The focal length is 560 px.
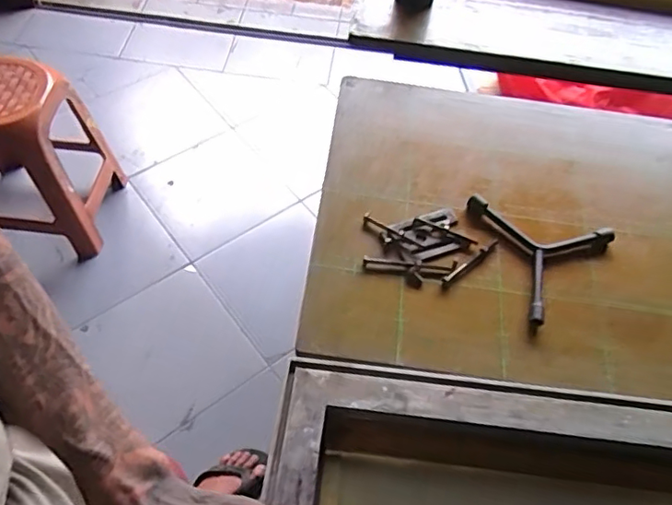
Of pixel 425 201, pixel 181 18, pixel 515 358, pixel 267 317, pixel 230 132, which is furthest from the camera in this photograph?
pixel 181 18

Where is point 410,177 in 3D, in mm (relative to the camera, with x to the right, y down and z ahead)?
(87, -88, 659)

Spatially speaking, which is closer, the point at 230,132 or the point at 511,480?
the point at 511,480

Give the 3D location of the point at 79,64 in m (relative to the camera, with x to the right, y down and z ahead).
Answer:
(-0.890, -0.650, 1.956)

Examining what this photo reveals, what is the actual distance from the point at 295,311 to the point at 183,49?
3.760ft

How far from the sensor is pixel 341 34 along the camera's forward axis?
2.106 meters

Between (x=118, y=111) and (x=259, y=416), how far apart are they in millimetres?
1144

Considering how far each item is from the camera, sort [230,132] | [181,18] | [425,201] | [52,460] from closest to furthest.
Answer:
[52,460], [425,201], [230,132], [181,18]

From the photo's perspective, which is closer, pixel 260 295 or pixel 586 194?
pixel 586 194

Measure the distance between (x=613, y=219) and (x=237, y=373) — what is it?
105.9 cm

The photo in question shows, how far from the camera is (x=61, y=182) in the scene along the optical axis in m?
1.384

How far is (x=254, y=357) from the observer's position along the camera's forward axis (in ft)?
4.834

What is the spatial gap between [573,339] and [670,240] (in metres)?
0.197

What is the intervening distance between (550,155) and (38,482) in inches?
24.98

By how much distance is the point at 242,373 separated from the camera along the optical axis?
1.458 m

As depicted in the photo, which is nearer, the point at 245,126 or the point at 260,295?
the point at 260,295

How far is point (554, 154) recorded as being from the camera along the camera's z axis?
2.305 ft

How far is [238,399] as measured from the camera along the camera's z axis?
1428 millimetres

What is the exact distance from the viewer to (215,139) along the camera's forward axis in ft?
6.090

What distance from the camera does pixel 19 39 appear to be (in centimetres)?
197.6

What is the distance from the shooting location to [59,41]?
6.578 feet

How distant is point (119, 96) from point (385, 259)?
1.652m

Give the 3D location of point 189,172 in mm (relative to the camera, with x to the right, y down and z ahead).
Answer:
(-466, -253, 1788)
